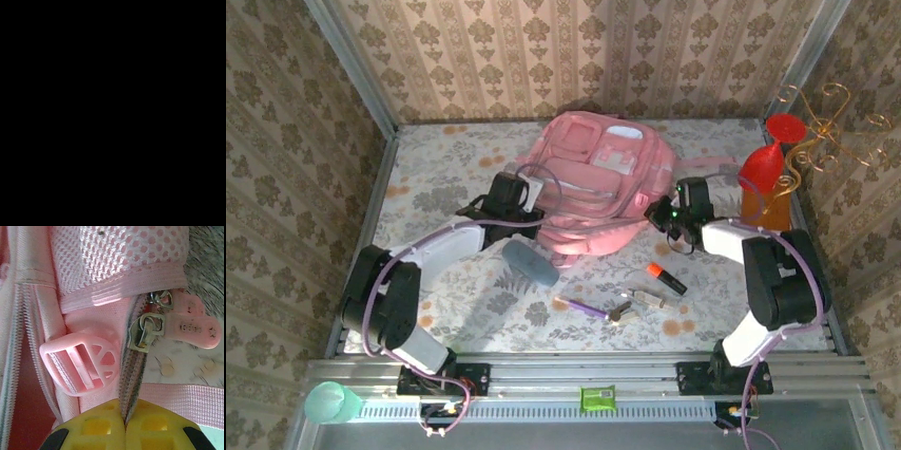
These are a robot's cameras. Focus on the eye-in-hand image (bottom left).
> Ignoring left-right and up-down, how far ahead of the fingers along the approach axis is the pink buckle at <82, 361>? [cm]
Close to 0.9 cm.
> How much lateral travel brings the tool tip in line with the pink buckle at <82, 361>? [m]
Roughly 0.022 m to the left for the pink buckle at <82, 361>.
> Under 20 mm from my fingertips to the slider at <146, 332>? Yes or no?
No.
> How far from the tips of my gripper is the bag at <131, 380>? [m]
roughly 0.025 m
